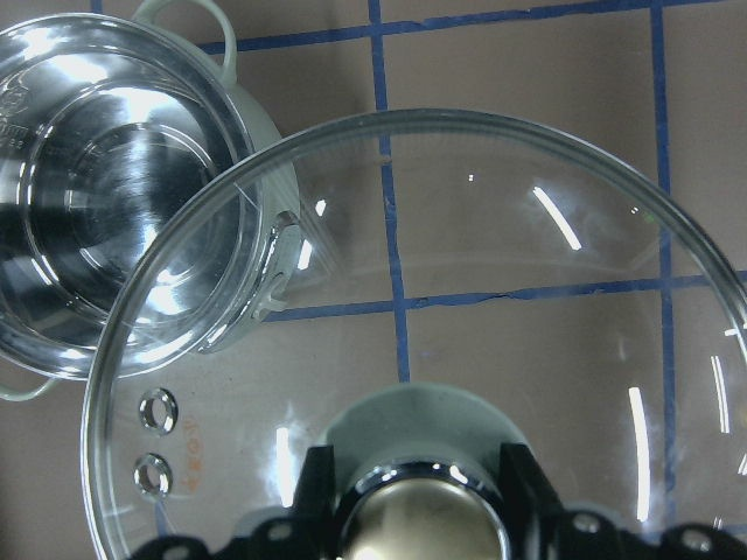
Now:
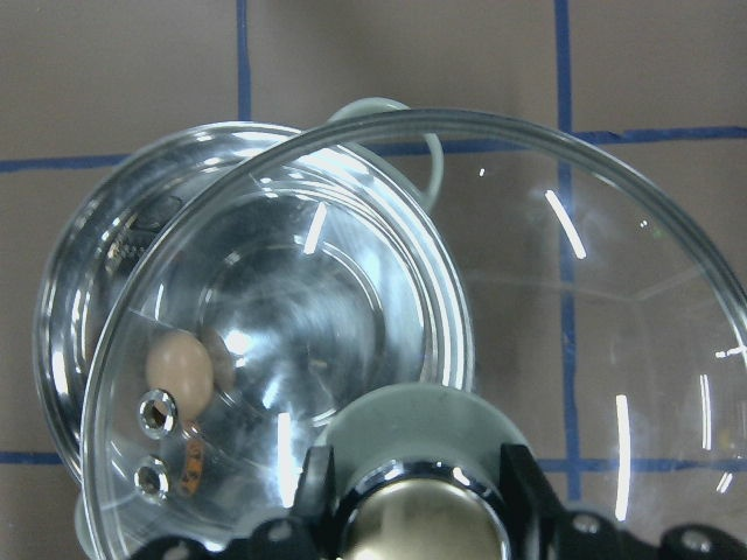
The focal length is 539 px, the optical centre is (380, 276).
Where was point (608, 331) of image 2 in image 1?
[421, 193]
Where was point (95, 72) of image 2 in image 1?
out of view
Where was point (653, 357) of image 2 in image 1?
[458, 212]
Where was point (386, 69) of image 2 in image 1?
out of view
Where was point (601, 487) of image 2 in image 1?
[423, 322]
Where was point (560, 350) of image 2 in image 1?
[383, 212]
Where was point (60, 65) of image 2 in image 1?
out of view
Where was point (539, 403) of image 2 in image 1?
[369, 257]
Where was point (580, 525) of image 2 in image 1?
on the gripper
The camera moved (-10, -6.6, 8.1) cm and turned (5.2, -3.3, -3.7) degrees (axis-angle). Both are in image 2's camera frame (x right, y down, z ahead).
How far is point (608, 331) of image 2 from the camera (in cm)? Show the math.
In image 1: (421, 193)
Lens distortion: small
With the camera's turn undone = (421, 193) rotated by (-5.2, 3.3, 3.7) degrees = (456, 246)
Parallax in x = 456 - 608 = -152 px
Pixels from centre = 456 - 380 = 76 px
Depth = (focal length × move right - pixels from centre × move ahead) / parallax = (539 × (-10) - 76 × 8.1) / (-152) = (-5390 - 615.6) / (-152) = -6005.6 / (-152) = 39.5 cm
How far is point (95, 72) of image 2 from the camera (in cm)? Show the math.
In image 1: out of view, so can't triangulate
Depth ≈ 42.7 cm
